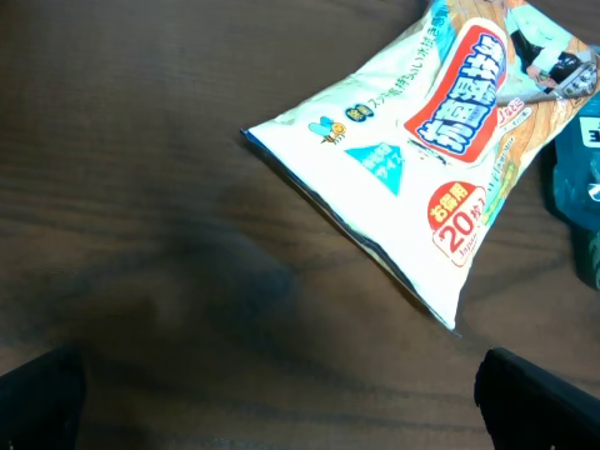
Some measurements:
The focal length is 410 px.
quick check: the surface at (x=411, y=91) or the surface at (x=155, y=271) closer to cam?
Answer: The nearer one is the surface at (x=155, y=271).
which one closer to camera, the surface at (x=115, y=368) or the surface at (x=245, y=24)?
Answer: The closer one is the surface at (x=115, y=368).
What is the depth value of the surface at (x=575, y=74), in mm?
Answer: The surface at (x=575, y=74) sits about 251mm away.
